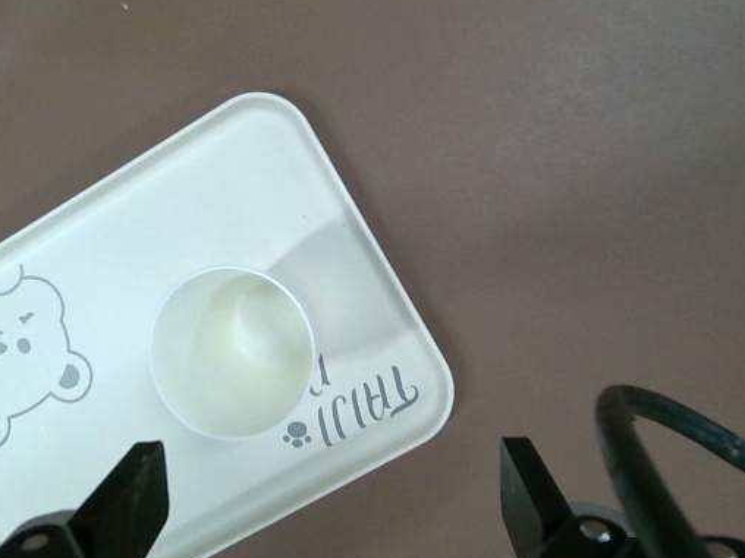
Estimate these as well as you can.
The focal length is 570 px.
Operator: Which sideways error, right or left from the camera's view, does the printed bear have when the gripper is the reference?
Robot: left
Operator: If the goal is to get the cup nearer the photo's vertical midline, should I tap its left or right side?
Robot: left
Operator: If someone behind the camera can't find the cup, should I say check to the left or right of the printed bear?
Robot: right
